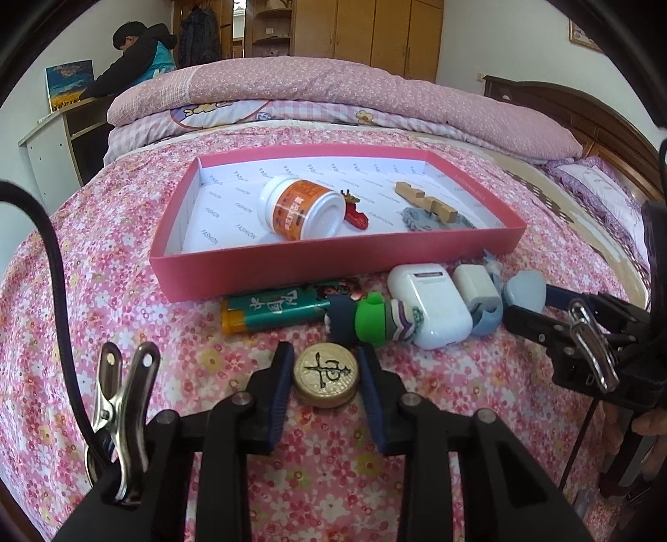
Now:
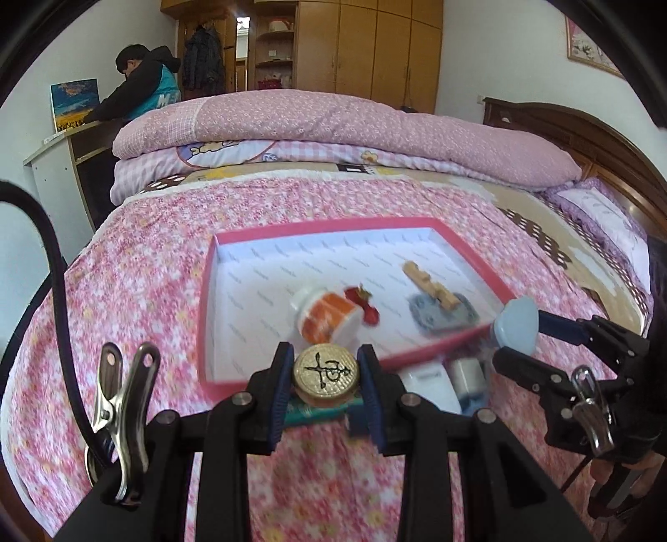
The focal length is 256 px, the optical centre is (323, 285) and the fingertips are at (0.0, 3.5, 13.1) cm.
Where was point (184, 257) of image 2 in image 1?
[167, 183]
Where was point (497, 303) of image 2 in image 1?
[498, 225]
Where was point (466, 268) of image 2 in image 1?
[464, 195]
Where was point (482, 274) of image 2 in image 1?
[482, 199]
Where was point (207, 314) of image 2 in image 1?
[177, 217]
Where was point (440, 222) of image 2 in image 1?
[436, 155]
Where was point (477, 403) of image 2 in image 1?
[490, 317]
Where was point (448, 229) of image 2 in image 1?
[444, 159]
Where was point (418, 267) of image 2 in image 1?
[411, 186]
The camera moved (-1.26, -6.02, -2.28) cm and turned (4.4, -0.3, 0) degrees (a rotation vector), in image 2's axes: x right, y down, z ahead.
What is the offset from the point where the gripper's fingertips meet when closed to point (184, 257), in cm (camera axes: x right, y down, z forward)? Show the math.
Match in image 1: (167, 183)
Lens distortion: too large to triangulate
Estimated depth ≈ 25.0 cm
Right of the camera ≈ -15.2 cm
Down from the camera ≈ -3.0 cm
Offset = (right, down, depth) - fingertips = (-15.2, -3.0, 25.0) - (0.0, 3.5, 13.1) = (-15.2, -6.5, 11.9) cm
Would closing now pinch that exact spot? no
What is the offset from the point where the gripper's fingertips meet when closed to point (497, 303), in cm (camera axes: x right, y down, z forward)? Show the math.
Match in image 1: (498, 225)
Lens distortion: too large to triangulate
Estimated depth ≈ 22.7 cm
Right of the camera ≈ 18.6 cm
Down from the camera ≈ 1.9 cm
Offset = (right, down, depth) - fingertips = (18.6, 1.9, 22.7) - (0.0, 3.5, 13.1) = (18.6, -1.6, 9.6) cm
Would closing now pinch that exact spot? no
